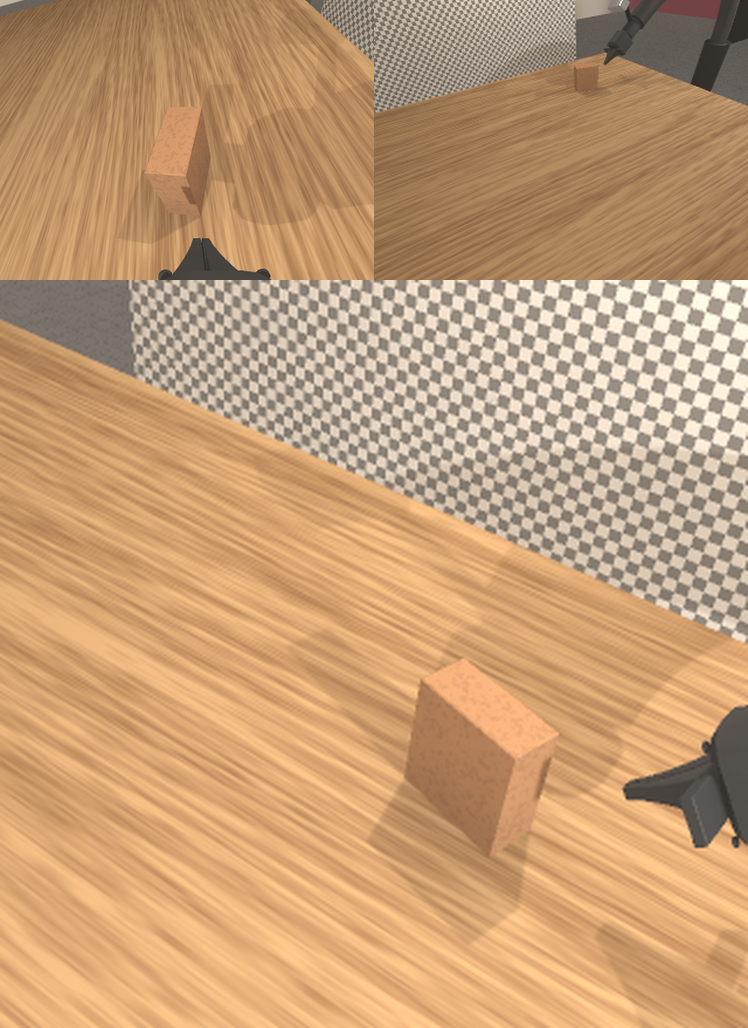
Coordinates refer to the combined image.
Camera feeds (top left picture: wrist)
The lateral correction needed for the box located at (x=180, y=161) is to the left.
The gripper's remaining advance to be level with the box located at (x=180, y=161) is 0.029 meters.
